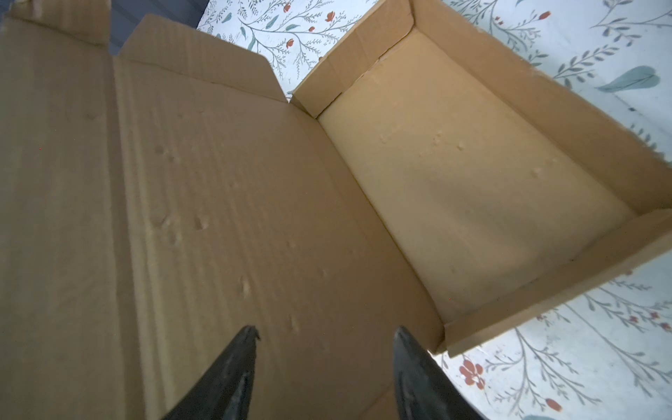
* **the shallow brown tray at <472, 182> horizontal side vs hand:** right
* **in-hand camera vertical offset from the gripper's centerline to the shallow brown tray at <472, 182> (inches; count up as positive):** +0.2
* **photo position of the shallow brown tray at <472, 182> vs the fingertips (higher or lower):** higher
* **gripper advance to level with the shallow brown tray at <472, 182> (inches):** 5.6
